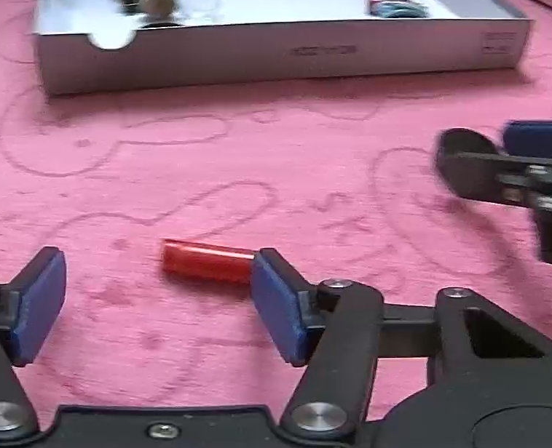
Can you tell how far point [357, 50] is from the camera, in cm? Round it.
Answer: Roughly 28 centimeters from the viewpoint.
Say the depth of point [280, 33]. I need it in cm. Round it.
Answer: 26 centimeters, roughly.
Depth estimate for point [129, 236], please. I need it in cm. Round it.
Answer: That's 20 centimeters.
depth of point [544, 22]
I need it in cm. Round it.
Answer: It's about 41 centimeters away.
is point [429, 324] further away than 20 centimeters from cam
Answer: No
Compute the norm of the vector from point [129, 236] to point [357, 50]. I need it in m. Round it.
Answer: I'd say 0.16 meters.
